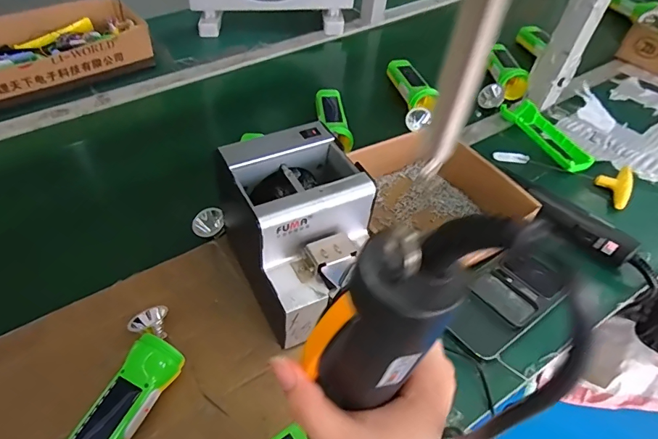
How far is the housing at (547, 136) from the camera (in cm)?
66.7
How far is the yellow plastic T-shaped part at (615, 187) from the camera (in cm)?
59.1
